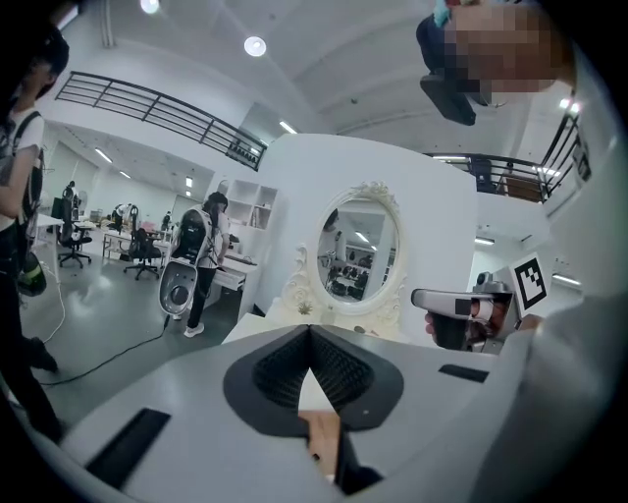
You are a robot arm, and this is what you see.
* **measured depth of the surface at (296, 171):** 226.3 cm
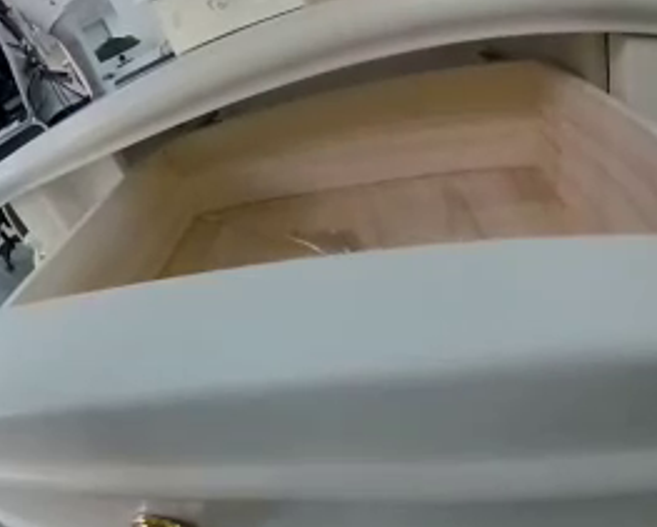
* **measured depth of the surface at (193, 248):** 30.8 cm
